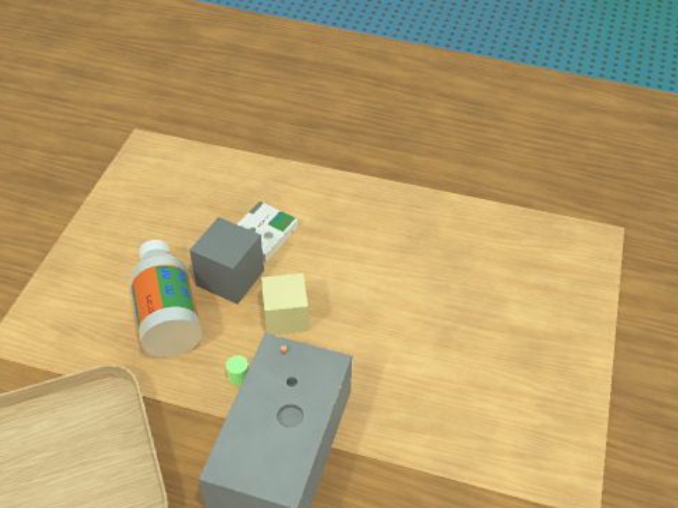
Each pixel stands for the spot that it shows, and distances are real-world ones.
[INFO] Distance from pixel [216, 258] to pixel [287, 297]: 8.0 centimetres
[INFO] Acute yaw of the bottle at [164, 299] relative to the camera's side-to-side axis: 73°
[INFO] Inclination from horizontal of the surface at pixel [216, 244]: 0°
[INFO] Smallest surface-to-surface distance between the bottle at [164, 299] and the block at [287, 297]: 6.2 centimetres
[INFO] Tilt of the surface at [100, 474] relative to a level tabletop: 0°
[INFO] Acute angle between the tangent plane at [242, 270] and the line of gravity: 1°
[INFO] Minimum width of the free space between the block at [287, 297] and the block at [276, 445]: 3.9 centimetres
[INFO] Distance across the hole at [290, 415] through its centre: 2.2 centimetres
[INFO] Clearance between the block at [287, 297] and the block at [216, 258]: 2.2 centimetres
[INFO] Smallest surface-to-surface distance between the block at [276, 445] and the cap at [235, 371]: 1.4 centimetres
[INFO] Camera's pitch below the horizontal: 49°
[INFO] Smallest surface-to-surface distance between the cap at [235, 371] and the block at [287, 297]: 4.3 centimetres
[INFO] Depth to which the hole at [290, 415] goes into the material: 0.6 centimetres
